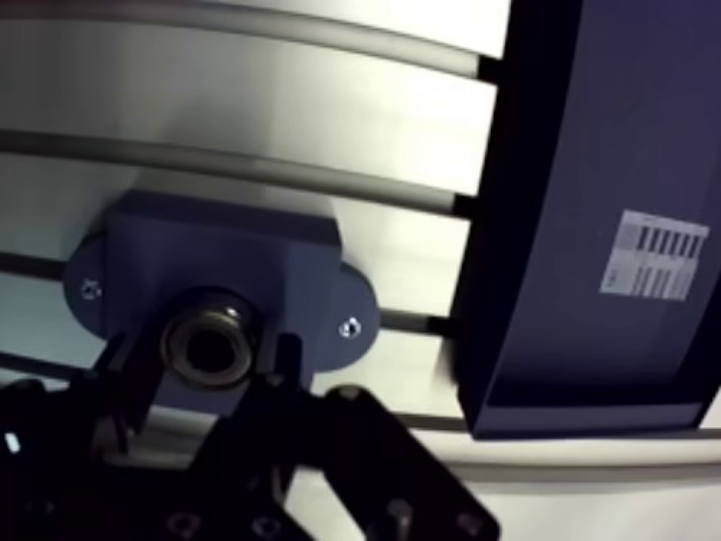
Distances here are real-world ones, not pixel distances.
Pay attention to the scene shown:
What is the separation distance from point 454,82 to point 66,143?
13.7 centimetres

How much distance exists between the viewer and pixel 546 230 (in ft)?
0.64

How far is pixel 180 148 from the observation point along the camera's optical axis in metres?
0.18

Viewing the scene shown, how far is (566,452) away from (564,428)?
0.200ft

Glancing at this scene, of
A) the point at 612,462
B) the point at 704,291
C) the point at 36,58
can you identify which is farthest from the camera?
the point at 612,462

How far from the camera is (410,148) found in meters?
0.18

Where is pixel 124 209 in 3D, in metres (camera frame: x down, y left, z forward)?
(-0.020, 0.073, 0.161)

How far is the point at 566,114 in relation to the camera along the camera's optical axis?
15.1 cm

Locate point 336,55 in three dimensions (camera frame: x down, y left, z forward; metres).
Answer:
(-0.069, 0.007, 0.168)

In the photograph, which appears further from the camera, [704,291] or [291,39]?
[704,291]

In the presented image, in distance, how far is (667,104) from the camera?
7.06 inches

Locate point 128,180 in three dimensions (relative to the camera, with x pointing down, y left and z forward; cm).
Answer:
(-3.2, 8.0, 17.8)

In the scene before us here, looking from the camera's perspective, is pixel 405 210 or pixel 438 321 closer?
pixel 405 210

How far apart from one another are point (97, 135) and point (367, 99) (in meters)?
0.09

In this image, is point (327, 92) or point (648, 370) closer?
point (327, 92)

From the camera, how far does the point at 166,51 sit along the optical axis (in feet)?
0.53

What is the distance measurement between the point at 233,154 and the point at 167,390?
0.285 ft

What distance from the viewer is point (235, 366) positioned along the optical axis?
17.2cm

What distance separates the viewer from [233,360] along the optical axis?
172 millimetres

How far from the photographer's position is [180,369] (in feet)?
0.56

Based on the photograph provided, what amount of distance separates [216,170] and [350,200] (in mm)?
48

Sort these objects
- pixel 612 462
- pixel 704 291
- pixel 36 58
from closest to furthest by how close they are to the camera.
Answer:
pixel 36 58, pixel 704 291, pixel 612 462

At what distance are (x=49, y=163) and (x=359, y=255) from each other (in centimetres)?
11.8
